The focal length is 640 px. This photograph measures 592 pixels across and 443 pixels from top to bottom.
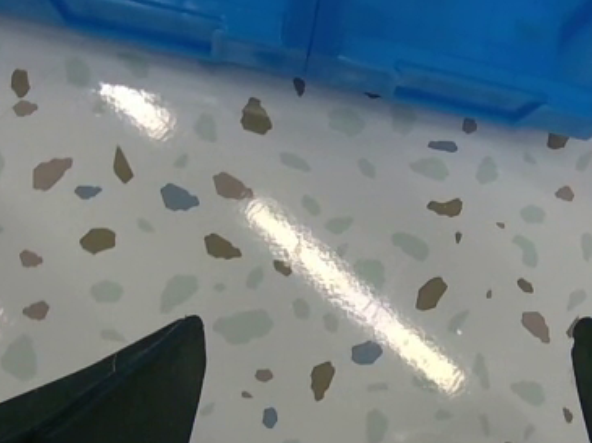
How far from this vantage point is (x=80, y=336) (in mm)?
314

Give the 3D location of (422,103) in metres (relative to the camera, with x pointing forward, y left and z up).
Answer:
(0.318, -0.064, 0.059)

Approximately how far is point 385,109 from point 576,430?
20.2 centimetres

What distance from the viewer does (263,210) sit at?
0.33 metres

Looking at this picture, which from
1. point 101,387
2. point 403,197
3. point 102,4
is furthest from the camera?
point 403,197

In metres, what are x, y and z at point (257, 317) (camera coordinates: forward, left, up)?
(0.321, 0.018, -0.047)

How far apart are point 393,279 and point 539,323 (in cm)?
8.4

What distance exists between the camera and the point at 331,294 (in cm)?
32.5

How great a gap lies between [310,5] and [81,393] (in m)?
0.21

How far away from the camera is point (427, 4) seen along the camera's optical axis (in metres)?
0.35

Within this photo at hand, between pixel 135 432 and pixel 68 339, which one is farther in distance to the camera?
pixel 68 339

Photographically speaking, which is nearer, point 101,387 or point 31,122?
point 101,387

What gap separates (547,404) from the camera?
322mm

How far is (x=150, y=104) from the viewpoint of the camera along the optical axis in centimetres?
33.5

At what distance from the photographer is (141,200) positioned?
32.7 cm

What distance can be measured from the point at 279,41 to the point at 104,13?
77 millimetres

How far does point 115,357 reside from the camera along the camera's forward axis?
12.5 centimetres

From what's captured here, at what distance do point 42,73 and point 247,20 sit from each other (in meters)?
0.11

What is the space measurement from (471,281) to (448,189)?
5.1 centimetres

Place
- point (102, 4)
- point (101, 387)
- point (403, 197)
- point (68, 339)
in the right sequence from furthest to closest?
point (403, 197), point (68, 339), point (102, 4), point (101, 387)

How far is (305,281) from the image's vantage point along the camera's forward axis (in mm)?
325

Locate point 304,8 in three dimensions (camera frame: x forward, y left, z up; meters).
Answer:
(0.272, -0.004, 0.088)

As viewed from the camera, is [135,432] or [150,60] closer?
[135,432]
